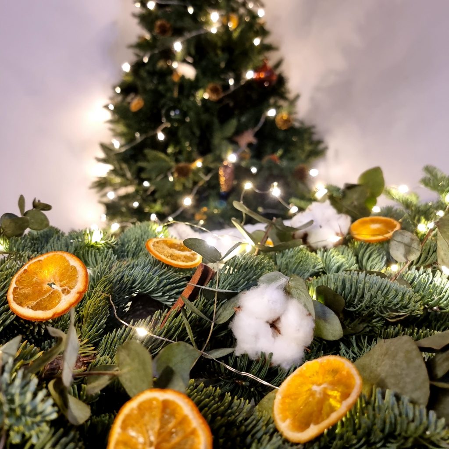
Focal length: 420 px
camera to the eucalyptus leaf seen at [395, 368] distance pls
=> 10.9 inches.
Which is nearest the camera out of the white cotton fluff seen at [272, 325] and the point at [371, 368]?
=> The point at [371, 368] is closer to the camera.
What depth does the camera see the pine cone ornament seen at [226, 176] at?
=> It's about 42.7 inches away.
The dried orange slice seen at [316, 397]: more than 7.4 inches from the lens or not? Yes or no?
=> yes
Based on this photo, what's the distance between the white cotton fluff seen at [272, 325] and the eucalyptus leaf seen at [395, 368]?
=> 3.8 inches
Can you tell me whether the point at [259, 335] or the point at [156, 6] is closer to the camera?
=> The point at [259, 335].
Compute the norm of the vector from the dried orange slice seen at [316, 397] to the pine cone ornament seen at [226, 176].
=> Roughly 33.2 inches.
Depth estimate for the point at [6, 232], please.
=> Looks like 18.4 inches.
